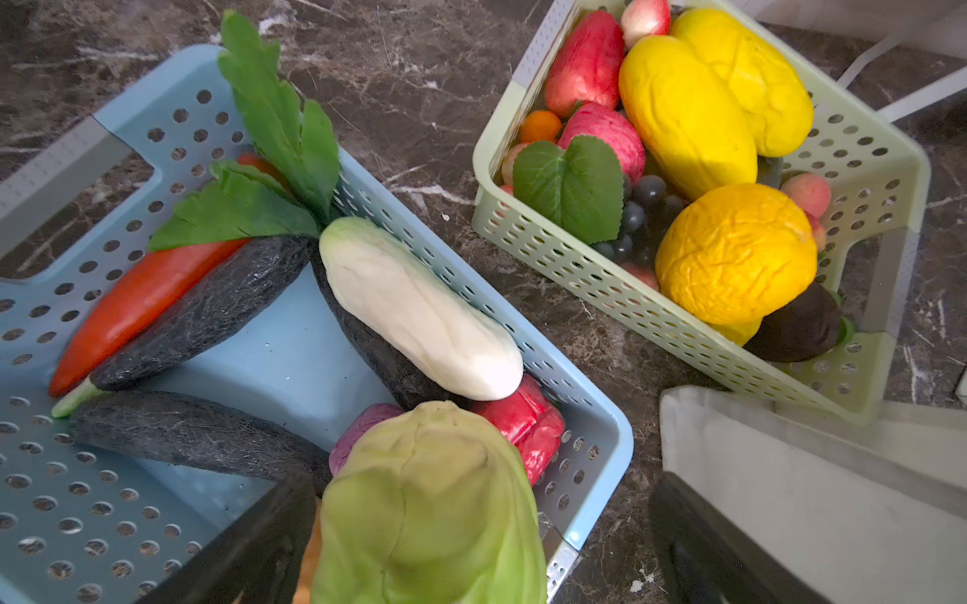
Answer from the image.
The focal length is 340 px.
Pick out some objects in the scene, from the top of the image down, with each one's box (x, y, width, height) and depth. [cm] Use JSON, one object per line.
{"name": "green plastic basket", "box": [473, 0, 457, 424], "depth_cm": 27.0}
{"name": "yellow mango", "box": [670, 9, 143, 148], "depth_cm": 23.4}
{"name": "yellow mango", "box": [619, 36, 138, 164], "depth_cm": 21.3}
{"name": "blue plastic basket", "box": [0, 46, 633, 558], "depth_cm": 15.9}
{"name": "red carrot", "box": [236, 154, 56, 40], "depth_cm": 20.0}
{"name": "yellow round fruit", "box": [656, 184, 161, 141], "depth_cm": 16.6}
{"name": "white eggplant", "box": [319, 217, 204, 184], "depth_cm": 17.4}
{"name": "black cucumber", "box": [90, 236, 228, 155], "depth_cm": 19.5}
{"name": "black cucumber", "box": [311, 252, 154, 159], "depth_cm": 20.1}
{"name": "red bell pepper", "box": [471, 374, 94, 112], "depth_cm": 19.2}
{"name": "black cucumber", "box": [69, 390, 263, 106], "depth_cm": 18.7}

